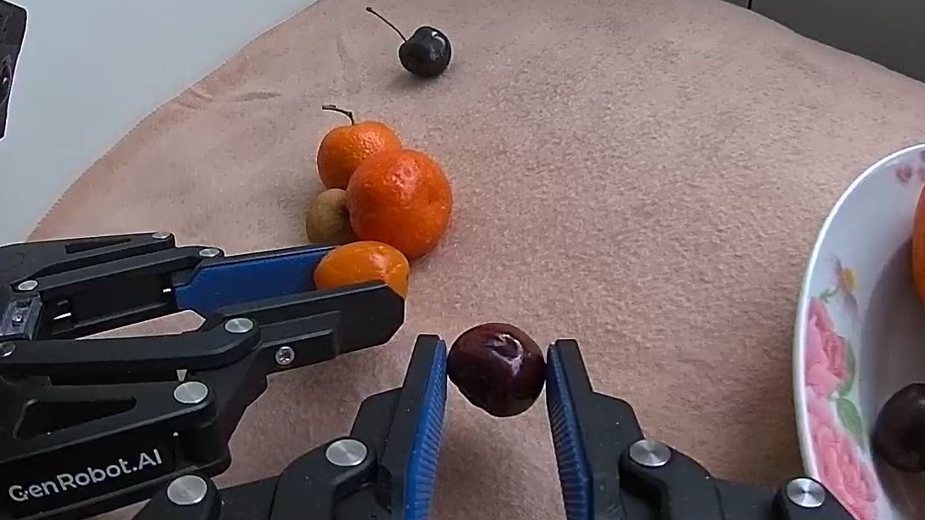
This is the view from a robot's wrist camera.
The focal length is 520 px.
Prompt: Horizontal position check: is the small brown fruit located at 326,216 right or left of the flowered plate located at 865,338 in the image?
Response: Left

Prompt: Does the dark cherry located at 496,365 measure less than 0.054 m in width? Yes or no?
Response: Yes

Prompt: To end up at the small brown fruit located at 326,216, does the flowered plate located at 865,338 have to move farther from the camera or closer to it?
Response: Farther

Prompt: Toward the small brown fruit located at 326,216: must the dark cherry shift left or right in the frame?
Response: Left

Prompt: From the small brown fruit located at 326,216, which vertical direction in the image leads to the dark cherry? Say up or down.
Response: Down

